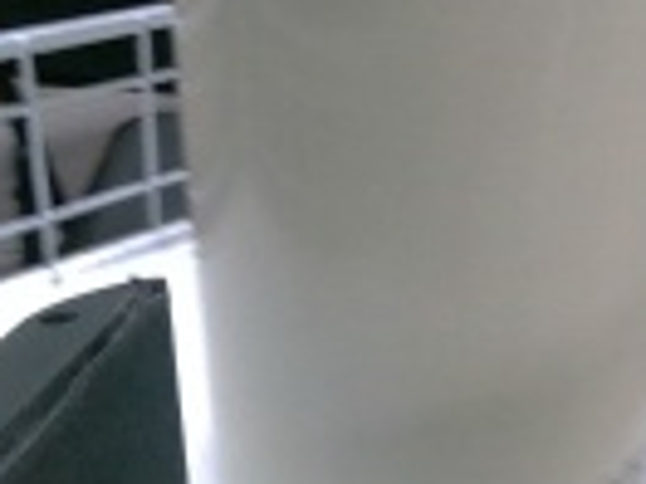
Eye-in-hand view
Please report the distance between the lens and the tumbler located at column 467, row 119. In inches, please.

4.5 in

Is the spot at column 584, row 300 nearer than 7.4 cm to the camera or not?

no

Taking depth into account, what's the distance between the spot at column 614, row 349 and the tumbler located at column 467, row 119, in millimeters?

42 mm

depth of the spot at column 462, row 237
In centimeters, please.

12.2 cm

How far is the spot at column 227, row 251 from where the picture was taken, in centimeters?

14.3 cm

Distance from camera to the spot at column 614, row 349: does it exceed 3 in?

yes

